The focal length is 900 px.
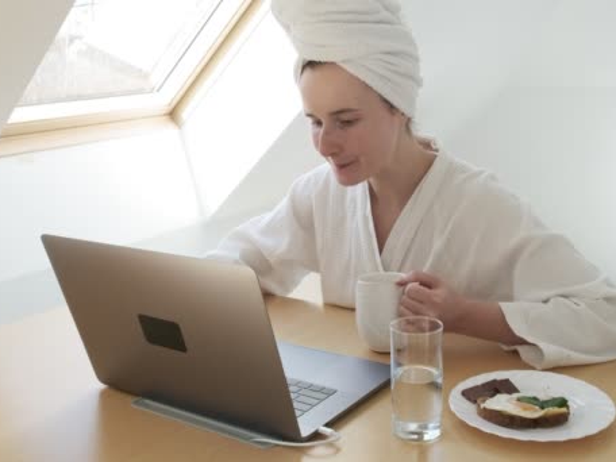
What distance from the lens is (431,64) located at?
351cm

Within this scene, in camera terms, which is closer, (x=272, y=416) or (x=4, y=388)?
(x=272, y=416)

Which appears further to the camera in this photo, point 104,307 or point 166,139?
point 166,139

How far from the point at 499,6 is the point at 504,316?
2338 millimetres

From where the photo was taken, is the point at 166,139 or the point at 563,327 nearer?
the point at 563,327

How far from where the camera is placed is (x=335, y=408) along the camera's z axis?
121 cm

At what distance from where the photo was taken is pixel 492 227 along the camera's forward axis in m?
1.49

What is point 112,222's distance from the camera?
9.86 ft

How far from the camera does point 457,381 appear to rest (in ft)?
4.24

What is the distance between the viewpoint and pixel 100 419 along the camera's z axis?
1.26 m

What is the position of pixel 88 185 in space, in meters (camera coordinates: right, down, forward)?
(-0.70, -0.14, 2.87)

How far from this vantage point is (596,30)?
12.0ft

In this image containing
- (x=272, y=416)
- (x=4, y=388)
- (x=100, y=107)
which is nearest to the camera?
(x=272, y=416)

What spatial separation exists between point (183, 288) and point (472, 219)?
58 centimetres

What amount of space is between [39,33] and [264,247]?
71cm

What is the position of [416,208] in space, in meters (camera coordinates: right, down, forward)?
(0.19, -0.04, 1.56)

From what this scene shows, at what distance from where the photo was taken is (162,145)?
3215 millimetres

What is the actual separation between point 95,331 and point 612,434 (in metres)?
0.73

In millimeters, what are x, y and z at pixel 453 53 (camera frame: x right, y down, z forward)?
(571, -699, 3565)

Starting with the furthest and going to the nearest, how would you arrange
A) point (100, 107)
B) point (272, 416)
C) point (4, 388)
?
1. point (100, 107)
2. point (4, 388)
3. point (272, 416)

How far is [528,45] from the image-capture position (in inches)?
158

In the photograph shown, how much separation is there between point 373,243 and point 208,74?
1747mm

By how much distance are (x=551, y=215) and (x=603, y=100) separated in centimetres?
61
